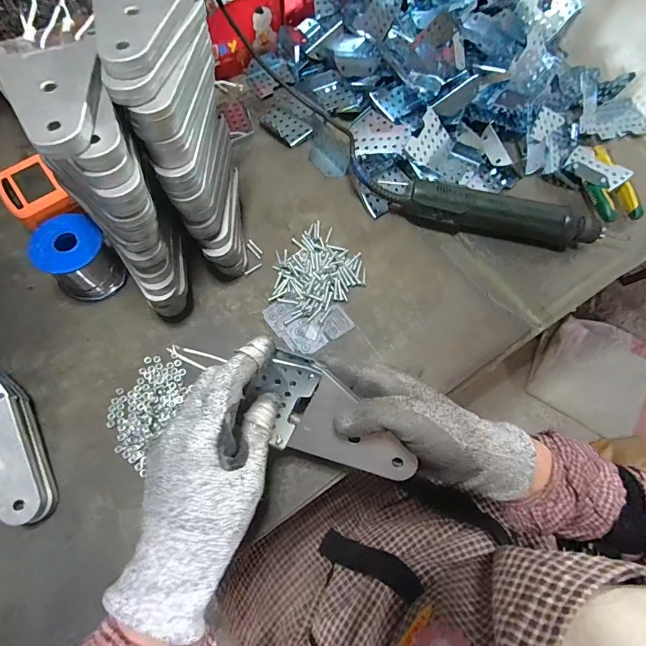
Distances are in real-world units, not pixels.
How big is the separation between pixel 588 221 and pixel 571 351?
3.065 feet

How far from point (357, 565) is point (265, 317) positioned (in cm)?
30.2

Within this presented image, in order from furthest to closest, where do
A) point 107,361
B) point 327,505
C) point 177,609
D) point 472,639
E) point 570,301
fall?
point 327,505, point 570,301, point 107,361, point 472,639, point 177,609

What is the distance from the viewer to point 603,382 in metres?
1.16

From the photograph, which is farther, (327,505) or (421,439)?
(327,505)

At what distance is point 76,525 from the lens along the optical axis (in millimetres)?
325

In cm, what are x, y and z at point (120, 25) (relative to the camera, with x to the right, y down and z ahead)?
(-12.4, -18.3, 24.0)

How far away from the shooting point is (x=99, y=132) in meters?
0.24

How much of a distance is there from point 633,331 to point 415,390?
1.31 meters

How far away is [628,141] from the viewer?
1.688 feet

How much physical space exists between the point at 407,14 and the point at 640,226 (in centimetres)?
41.7

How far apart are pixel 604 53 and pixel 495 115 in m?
0.20

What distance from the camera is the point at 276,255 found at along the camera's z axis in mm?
427

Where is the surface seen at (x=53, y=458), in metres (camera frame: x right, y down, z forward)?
(-0.237, 0.119, 0.343)

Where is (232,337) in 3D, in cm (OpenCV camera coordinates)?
(-9.1, 1.5, 38.9)

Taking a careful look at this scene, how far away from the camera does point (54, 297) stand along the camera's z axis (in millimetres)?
398

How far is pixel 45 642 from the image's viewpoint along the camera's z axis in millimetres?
294

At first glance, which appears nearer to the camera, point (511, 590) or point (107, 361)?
point (511, 590)

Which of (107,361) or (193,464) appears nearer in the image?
(193,464)

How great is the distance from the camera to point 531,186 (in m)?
0.49

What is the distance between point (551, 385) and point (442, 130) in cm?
96.3

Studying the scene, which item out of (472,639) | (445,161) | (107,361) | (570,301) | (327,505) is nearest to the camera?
(472,639)

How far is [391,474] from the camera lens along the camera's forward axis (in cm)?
29.2
